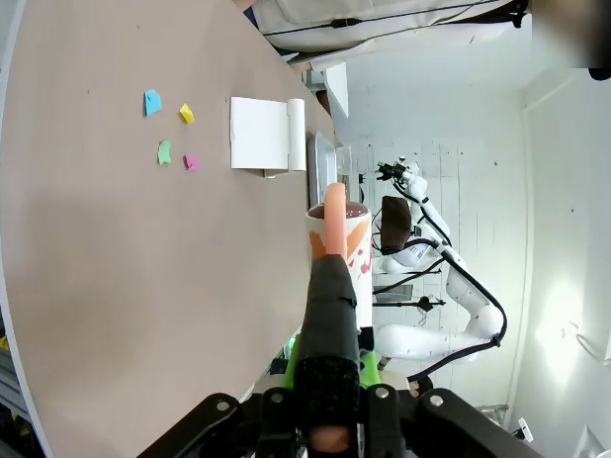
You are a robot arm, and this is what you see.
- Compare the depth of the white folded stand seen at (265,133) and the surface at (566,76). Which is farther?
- The surface at (566,76).
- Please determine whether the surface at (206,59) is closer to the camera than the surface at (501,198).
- Yep.
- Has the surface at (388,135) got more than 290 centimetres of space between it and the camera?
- Yep.
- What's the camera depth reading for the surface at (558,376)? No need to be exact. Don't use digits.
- Two hundred sixty-five centimetres.
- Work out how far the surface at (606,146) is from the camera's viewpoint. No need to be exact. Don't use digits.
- Two hundred twelve centimetres.
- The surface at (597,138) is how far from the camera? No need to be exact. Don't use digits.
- Two hundred twenty-four centimetres.
